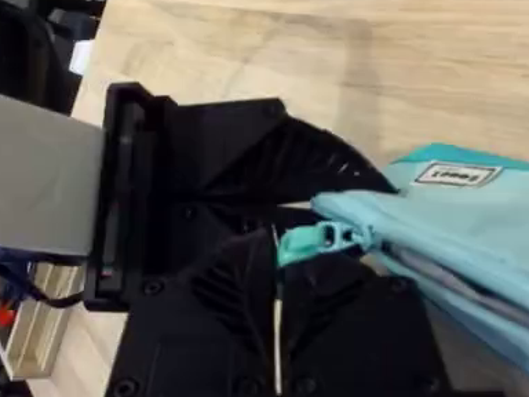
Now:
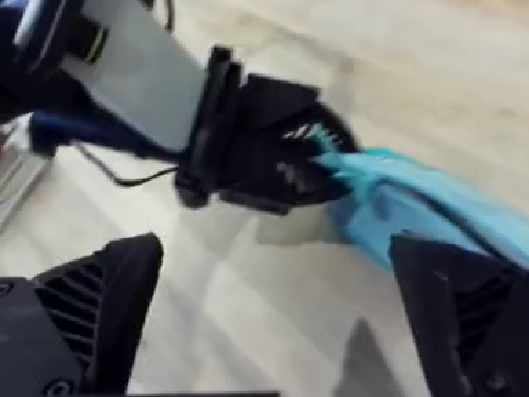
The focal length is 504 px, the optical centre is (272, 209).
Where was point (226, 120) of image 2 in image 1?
[135, 191]
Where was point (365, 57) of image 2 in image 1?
[387, 13]
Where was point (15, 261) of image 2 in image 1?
[78, 360]
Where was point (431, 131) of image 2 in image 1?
[508, 94]
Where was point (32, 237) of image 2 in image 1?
[88, 331]
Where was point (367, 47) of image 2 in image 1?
out of view
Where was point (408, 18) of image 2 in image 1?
out of view
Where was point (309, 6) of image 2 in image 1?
out of view
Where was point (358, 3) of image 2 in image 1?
out of view
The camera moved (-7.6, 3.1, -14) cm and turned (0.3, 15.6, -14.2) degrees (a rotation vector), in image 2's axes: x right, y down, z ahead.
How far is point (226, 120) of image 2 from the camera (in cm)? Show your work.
Same point in image 1: (135, 191)
Lens distortion: small
Corrected for the turn = (135, 191) rotated by (-0.3, -15.6, 14.2) degrees = (-17, 136)
Disparity in x = -17 - 226 = -243 px
Pixels from centre = -17 - 272 = -289 px
Depth = (focal length * move right - pixels from centre * move ahead) / disparity = (504 * (-7.6) - (-289) * (-14)) / (-243) = (-3830.4 - 4046) / (-243) = -7876.4 / (-243) = 32.4 cm
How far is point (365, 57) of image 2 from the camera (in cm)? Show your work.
Same point in image 1: (387, 13)
Lens distortion: small
Corrected for the turn = (387, 13) rotated by (-0.3, -15.6, 14.2) degrees = (291, 39)
Disparity in x = 291 - 365 = -74 px
Pixels from centre = 291 - 272 = 19 px
Depth = (focal length * move right - pixels from centre * move ahead) / disparity = (504 * (-7.6) - 19 * (-14)) / (-74) = (-3830.4 - (-266)) / (-74) = -3564.4 / (-74) = 48.2 cm
